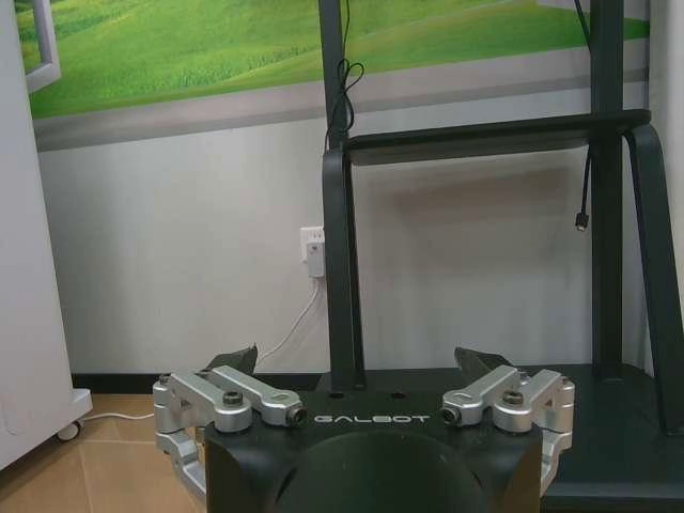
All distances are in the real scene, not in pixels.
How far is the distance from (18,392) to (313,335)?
613mm

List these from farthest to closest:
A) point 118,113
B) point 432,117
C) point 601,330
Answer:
1. point 118,113
2. point 432,117
3. point 601,330

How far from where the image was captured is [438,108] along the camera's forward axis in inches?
36.97

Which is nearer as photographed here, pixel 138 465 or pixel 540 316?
pixel 138 465

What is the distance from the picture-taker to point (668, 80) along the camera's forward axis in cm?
75.4

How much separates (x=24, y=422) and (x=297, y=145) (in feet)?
2.630

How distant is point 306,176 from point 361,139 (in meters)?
0.355

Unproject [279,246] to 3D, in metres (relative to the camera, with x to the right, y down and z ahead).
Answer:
(-0.144, -0.034, 1.046)

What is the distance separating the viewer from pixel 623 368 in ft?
2.921

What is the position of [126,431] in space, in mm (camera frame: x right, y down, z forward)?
(-489, 399, 963)

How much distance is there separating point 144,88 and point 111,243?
41.5cm

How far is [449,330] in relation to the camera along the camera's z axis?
100.3cm

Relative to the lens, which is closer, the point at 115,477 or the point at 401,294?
the point at 115,477

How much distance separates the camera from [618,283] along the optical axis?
82.0 centimetres

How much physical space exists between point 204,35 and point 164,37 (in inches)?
4.22

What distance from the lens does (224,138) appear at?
1.031 m

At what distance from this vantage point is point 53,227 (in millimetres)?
1142

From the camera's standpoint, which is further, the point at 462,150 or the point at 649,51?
the point at 649,51

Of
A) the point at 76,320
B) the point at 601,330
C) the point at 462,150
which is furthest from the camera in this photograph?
the point at 76,320

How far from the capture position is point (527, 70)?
0.898m

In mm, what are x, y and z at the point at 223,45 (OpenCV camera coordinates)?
(-273, -517, 1001)

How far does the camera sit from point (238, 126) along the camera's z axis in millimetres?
1021

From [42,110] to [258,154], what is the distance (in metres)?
0.613
